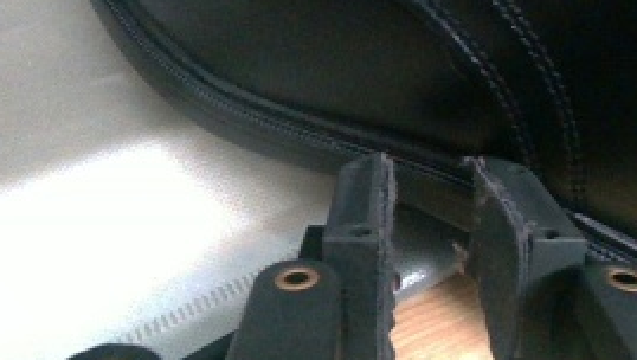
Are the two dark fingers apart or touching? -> The two dark fingers are apart, with a gap between them.
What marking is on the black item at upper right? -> It has curved lines of stitching.
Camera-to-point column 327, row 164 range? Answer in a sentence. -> The estimated depth of point column 327, row 164 from the camera is 126 mm.
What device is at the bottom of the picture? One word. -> Gripper
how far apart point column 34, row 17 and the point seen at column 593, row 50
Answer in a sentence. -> The direct distance between point column 34, row 17 and the point seen at column 593, row 50 works out to 189 mm.
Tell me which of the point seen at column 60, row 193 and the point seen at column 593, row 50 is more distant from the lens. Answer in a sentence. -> Comparing the point seen at column 593, row 50 and the point seen at column 60, row 193, the more distant object is the point seen at column 60, row 193.
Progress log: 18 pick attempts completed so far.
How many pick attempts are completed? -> 18 pick attempts have been completed.
